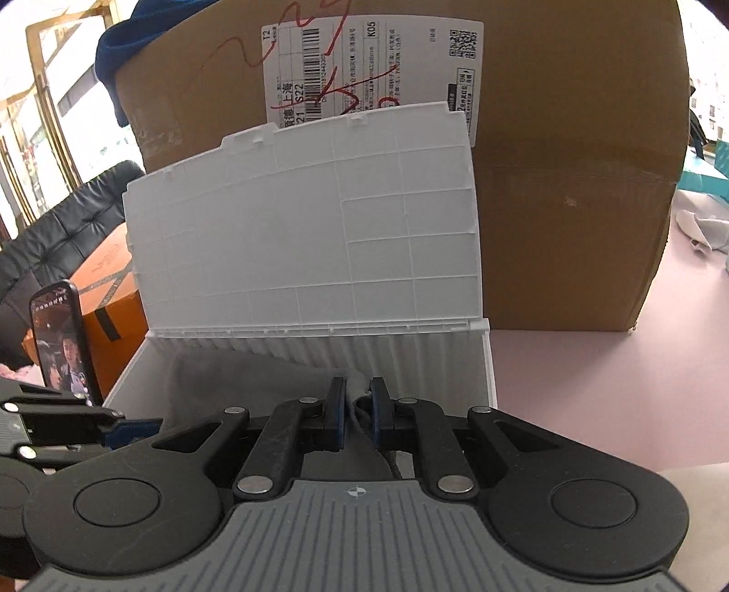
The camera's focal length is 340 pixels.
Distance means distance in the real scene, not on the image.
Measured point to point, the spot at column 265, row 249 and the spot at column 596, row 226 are 20.3 centimetres apart.
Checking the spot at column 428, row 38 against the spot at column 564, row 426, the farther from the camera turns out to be the spot at column 564, row 426.
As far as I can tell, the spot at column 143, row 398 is 18.9 centimetres from the camera.
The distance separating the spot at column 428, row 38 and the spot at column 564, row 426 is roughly 25.2 centimetres.
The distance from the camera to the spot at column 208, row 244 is 17.3 centimetres.
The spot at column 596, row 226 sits 17.7 centimetres from the camera.
